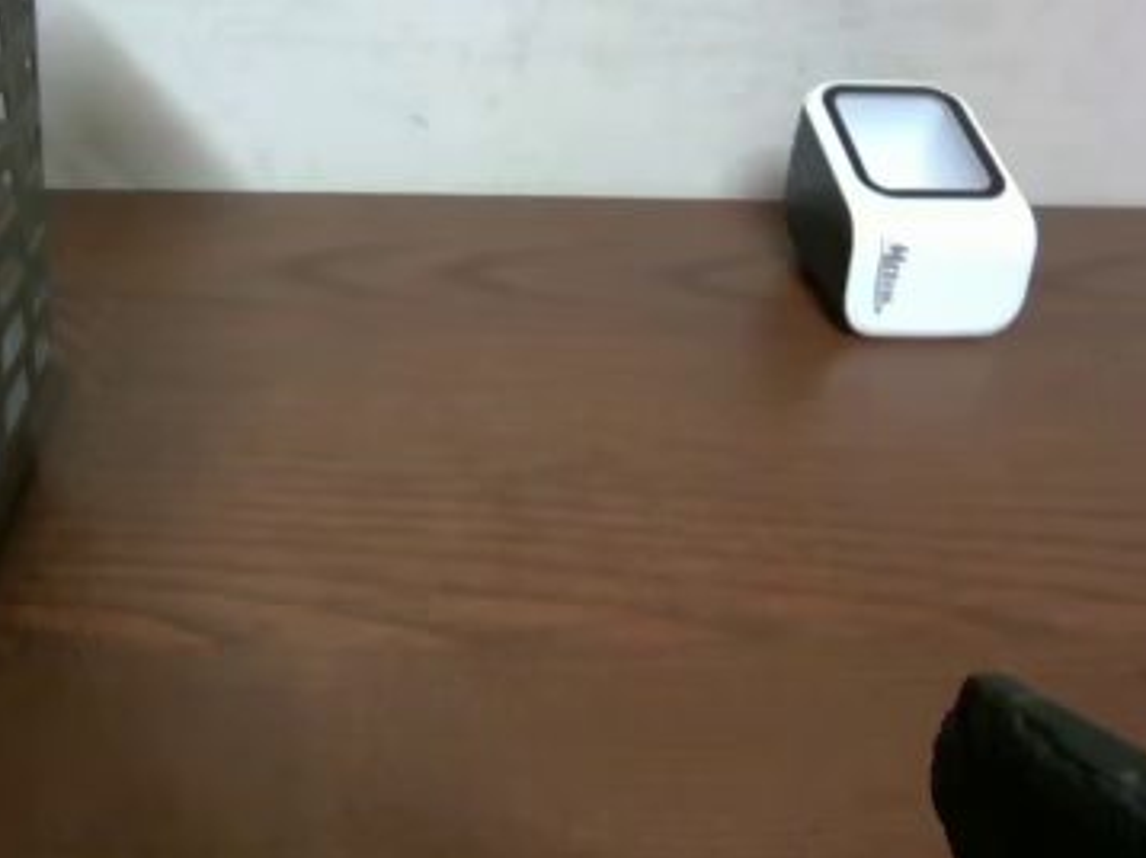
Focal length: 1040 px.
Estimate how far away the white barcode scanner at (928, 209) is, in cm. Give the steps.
Real size: about 11.4 cm
Edges: (789, 209), (1029, 209)
Size in the image = 1029 - 789 = 240 px
Distance from the camera = focal length * real size / size in the image = 1040 * 11.4 / 240 = 49.4 cm
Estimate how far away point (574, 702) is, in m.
0.309
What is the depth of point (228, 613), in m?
0.333
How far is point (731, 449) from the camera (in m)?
0.419
